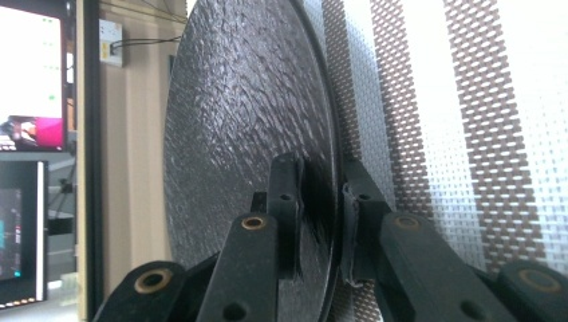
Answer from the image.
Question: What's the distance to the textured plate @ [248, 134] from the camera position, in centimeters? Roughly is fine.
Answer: Somewhere near 15 centimeters.

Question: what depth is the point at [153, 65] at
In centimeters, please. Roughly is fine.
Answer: Estimated at 123 centimeters.

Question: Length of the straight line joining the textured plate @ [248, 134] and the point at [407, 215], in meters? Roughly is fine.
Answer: I'd say 0.09 meters.

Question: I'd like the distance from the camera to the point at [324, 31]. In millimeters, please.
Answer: The point at [324, 31] sits about 104 millimeters away.

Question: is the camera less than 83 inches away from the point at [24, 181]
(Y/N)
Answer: Y.

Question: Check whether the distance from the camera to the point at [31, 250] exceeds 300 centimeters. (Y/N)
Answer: N.

